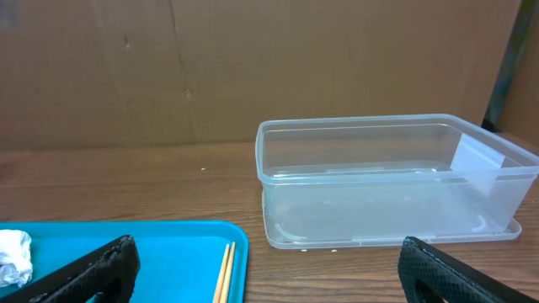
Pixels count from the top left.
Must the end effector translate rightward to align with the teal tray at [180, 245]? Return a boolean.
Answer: False
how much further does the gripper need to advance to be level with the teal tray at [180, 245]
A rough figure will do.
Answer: ~8 inches
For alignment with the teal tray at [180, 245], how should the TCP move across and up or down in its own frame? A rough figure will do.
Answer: 4 inches left, then 7 inches down
